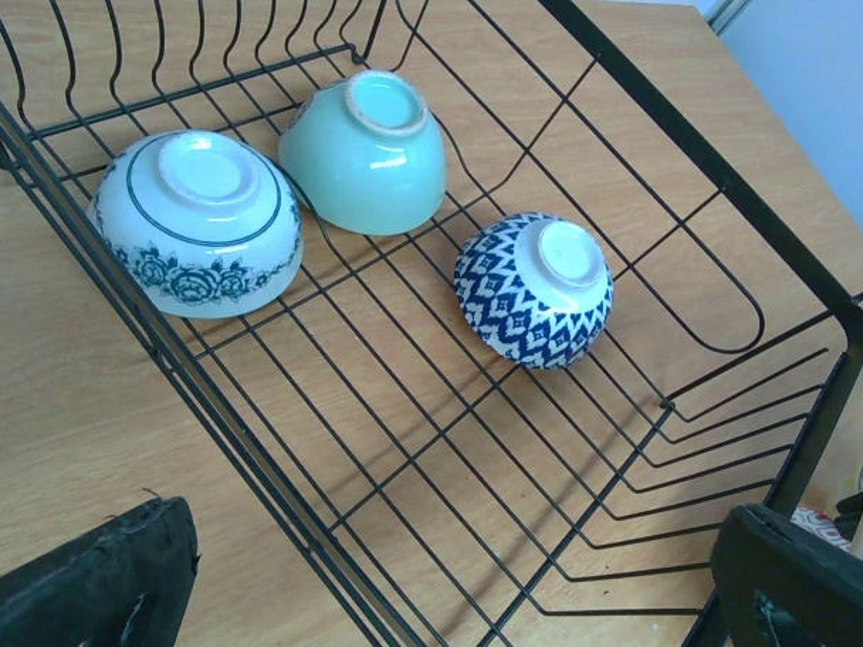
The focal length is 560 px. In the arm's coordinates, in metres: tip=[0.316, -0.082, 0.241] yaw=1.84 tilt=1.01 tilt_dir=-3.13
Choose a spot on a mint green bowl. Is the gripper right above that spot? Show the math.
Mint green bowl: at (361, 148)
Spot straight below the gripper: (347, 578)
Error right in the image ≈ -0.002 m
Error up in the image ≈ 0.251 m
Image right, in the arm's axes = (cos(yaw), sin(yaw)) = (cos(1.84), sin(1.84)) = (-0.266, 0.964)
Image up, in the arm's axes = (-sin(yaw), cos(yaw)) = (-0.964, -0.266)
Move = error right × image right + error up × image up = -0.002 × (-0.266, 0.964) + 0.251 × (-0.964, -0.266) = (-0.241, -0.069) m
Goal = tip + move = (0.316, -0.082) + (-0.241, -0.069) = (0.075, -0.151) m
Distance to move = √((-0.241)² + (-0.069)²) = 0.251 m
Lined up (within 0.02 m)? 0.251 ≥ 0.02, so no
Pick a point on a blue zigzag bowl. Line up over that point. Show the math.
Blue zigzag bowl: at (531, 275)
Spot straight below the gripper: (347, 578)
Error right in the image ≈ 0.114 m
Error up in the image ≈ 0.186 m
Image right, in the arm's axes = (cos(yaw), sin(yaw)) = (cos(1.84), sin(1.84)) = (-0.266, 0.964)
Image up, in the arm's axes = (-sin(yaw), cos(yaw)) = (-0.964, -0.266)
Move = error right × image right + error up × image up = 0.114 × (-0.266, 0.964) + 0.186 × (-0.964, -0.266) = (-0.210, 0.060) m
Goal = tip + move = (0.316, -0.082) + (-0.210, 0.060) = (0.106, -0.022) m
Distance to move = √((-0.210)² + 0.060²) = 0.218 m
Lined up to begin with (within 0.02 m)? 0.218 ≥ 0.02, so no
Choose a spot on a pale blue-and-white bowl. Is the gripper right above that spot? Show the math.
Pale blue-and-white bowl: at (190, 206)
Spot straight below the gripper: (347, 578)
Error right in the image ≈ -0.084 m
Error up in the image ≈ 0.174 m
Image right, in the arm's axes = (cos(yaw), sin(yaw)) = (cos(1.84), sin(1.84)) = (-0.266, 0.964)
Image up, in the arm's axes = (-sin(yaw), cos(yaw)) = (-0.964, -0.266)
Move = error right × image right + error up × image up = -0.084 × (-0.266, 0.964) + 0.174 × (-0.964, -0.266) = (-0.145, -0.127) m
Goal = tip + move = (0.316, -0.082) + (-0.145, -0.127) = (0.171, -0.209) m
Distance to move = √((-0.145)² + (-0.127)²) = 0.193 m
Lined up (within 0.02 m)? 0.193 ≥ 0.02, so no
